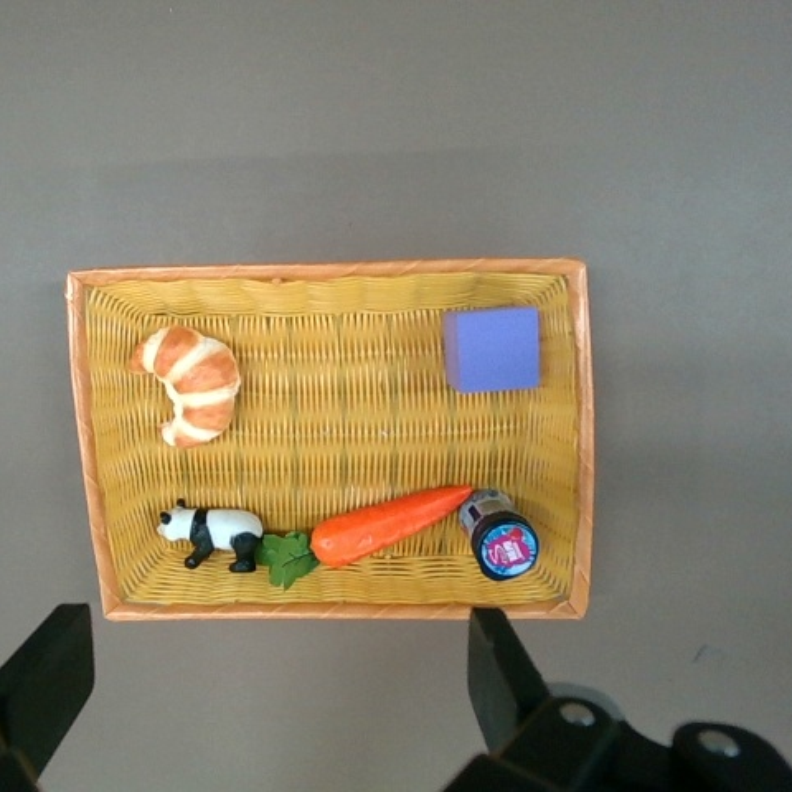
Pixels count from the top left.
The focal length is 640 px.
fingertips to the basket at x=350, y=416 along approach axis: 391 mm.
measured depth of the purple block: 480 mm.
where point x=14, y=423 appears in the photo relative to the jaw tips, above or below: Above.
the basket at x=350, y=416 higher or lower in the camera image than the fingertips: Higher.
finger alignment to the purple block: Right: 136 mm and up: 77 mm.
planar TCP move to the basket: Right: 36 mm and up: 16 mm.
